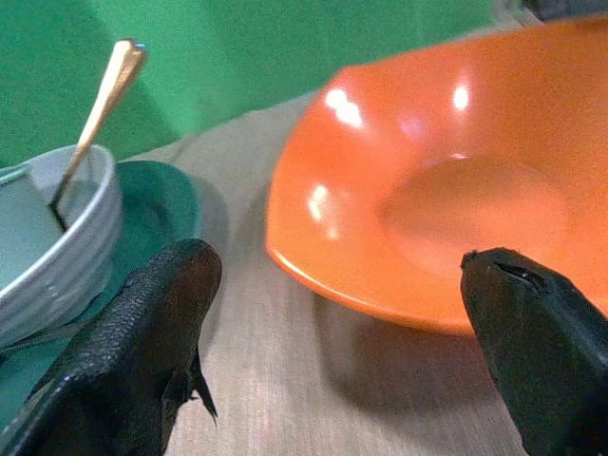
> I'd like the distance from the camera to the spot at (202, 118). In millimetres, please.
347 millimetres
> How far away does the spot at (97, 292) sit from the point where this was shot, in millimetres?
212 millimetres
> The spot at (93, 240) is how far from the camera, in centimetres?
19 centimetres
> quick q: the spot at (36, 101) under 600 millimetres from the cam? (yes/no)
Yes
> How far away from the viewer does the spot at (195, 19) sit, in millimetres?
294 millimetres
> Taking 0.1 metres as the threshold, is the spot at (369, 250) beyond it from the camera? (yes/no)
Yes
